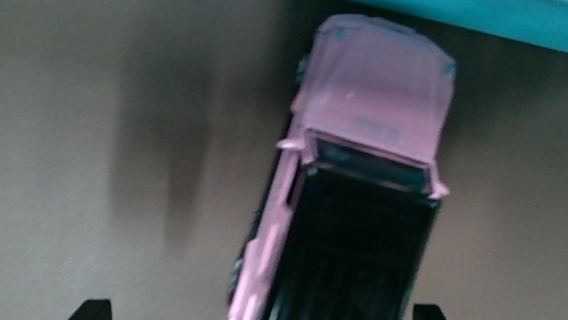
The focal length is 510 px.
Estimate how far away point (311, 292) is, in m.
0.152
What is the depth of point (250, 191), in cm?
19.6
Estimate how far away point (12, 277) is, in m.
0.188
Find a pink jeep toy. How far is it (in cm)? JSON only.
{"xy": [333, 250], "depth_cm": 15.2}
